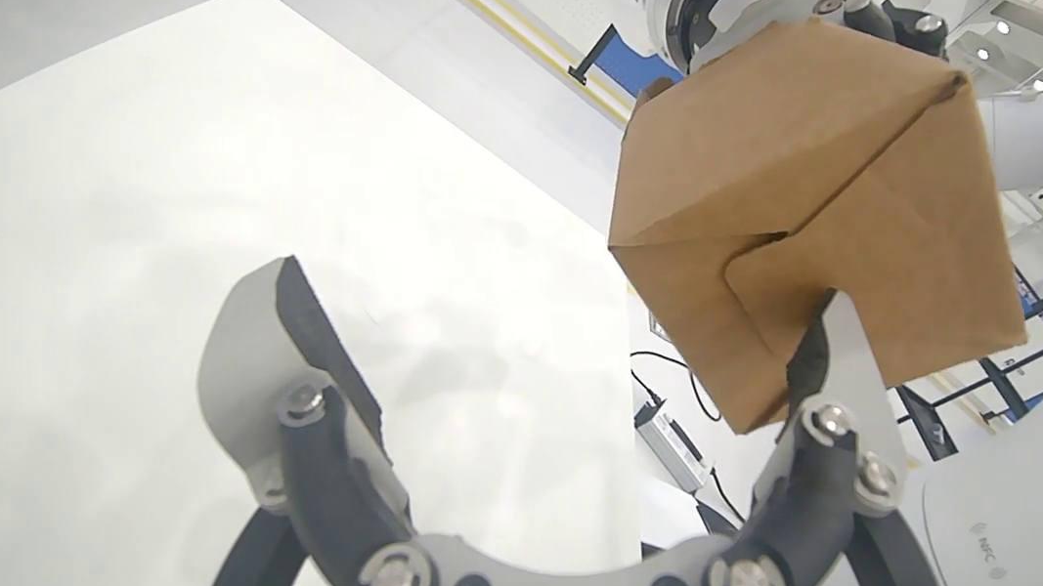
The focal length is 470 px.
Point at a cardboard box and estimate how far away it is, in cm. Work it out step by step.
Position in the image: (815, 159)
Endpoints: (625, 270), (988, 156)
Size in the image = √((988 - 625)² + (270 - 156)²) = 380 px
True size ≈ 8.0 cm
Depth = focal length · true size / size in the image = 470 · 8.0 / 380 = 9.9 cm
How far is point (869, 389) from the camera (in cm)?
9.1
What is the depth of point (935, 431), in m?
1.939
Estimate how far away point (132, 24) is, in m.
1.100
